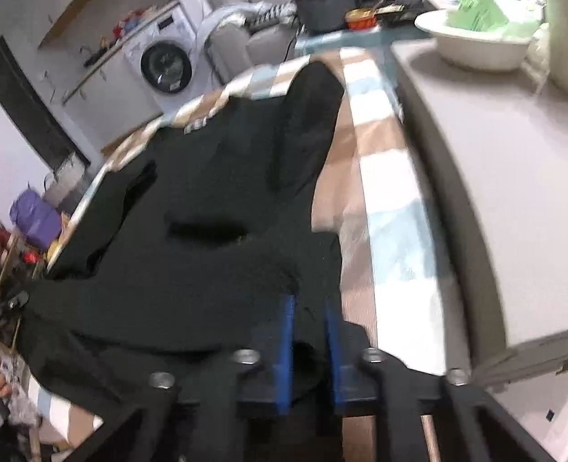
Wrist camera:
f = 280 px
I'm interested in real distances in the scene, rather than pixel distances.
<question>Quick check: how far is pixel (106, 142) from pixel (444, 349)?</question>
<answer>They're about 375.3 centimeters apart.</answer>
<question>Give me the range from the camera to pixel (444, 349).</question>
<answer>13.1 centimeters from the camera.</answer>
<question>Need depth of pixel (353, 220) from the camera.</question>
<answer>The camera is 21.2 centimeters from pixel (353, 220).</answer>
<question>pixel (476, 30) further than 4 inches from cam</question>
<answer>yep</answer>
